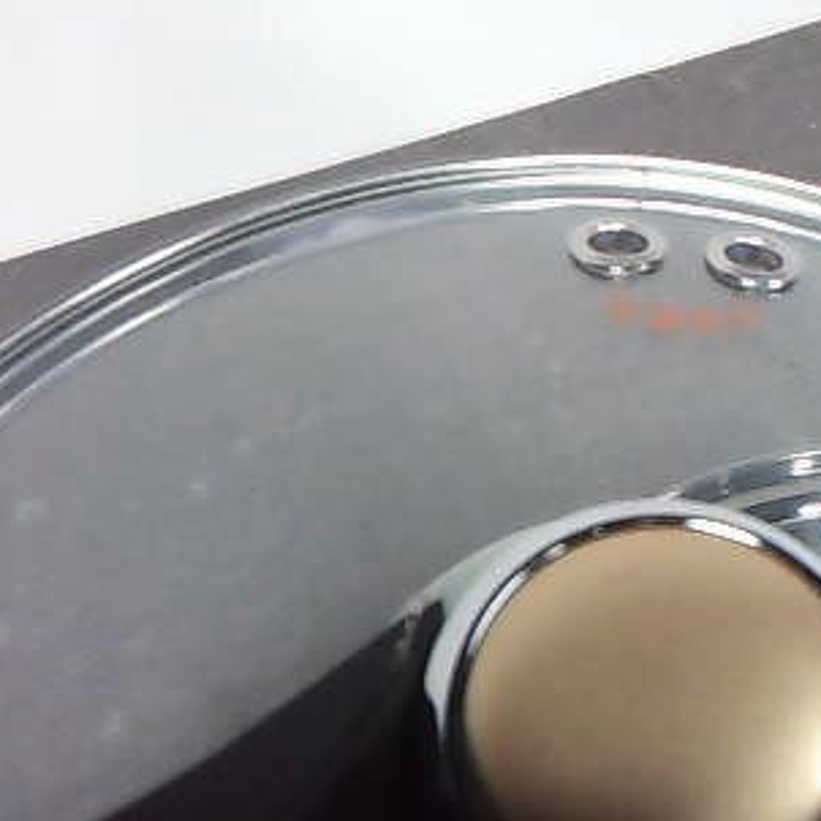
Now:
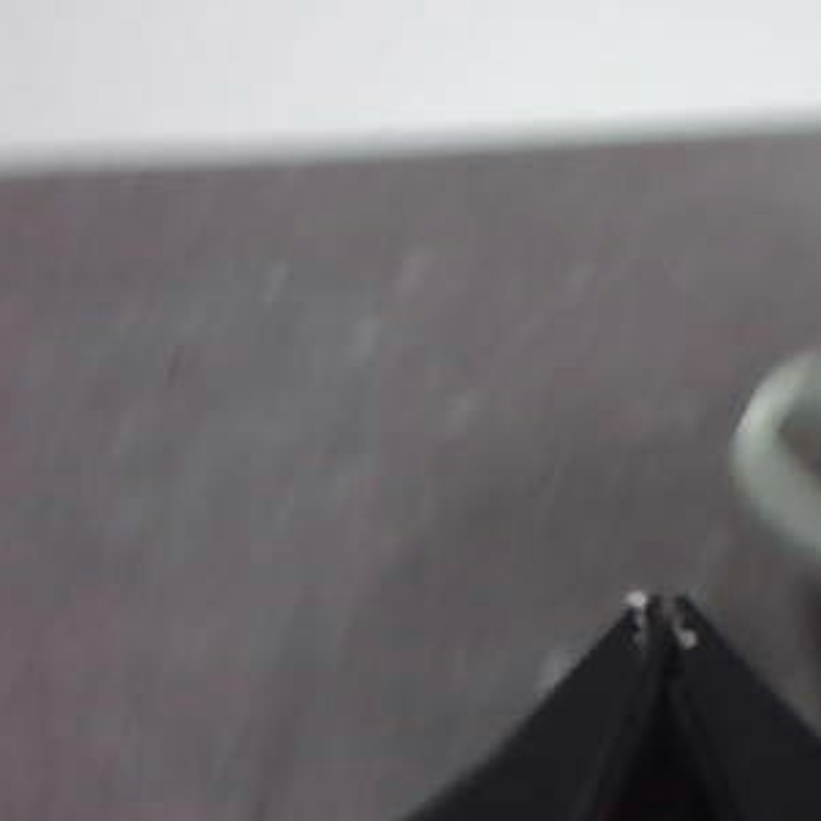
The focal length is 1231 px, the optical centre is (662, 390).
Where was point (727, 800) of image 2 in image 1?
on the gripper
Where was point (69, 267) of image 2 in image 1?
out of view
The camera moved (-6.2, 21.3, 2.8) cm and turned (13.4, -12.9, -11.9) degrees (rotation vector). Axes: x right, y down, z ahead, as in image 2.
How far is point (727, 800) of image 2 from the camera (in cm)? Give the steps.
In image 1: it moves with the camera, so can't triangulate
Depth ≈ 8.8 cm
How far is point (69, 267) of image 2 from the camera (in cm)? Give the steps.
In image 1: out of view, so can't triangulate
Depth ≈ 60.3 cm
